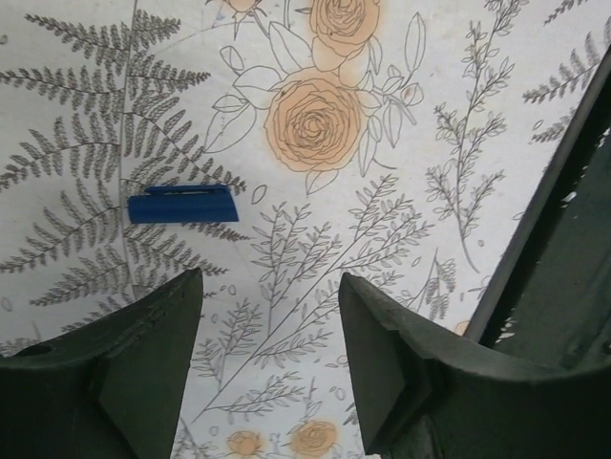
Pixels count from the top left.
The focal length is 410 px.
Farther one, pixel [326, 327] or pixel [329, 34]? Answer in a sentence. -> The more distant is pixel [326, 327].
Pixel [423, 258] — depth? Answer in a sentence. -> Pixel [423, 258] sits about 201 mm away.
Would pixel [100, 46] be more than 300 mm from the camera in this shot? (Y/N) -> N
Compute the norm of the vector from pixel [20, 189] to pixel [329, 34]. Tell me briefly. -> 130 mm
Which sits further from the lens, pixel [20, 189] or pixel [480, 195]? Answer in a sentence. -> Pixel [480, 195] lies farther out.
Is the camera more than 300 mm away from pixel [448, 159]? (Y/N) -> N
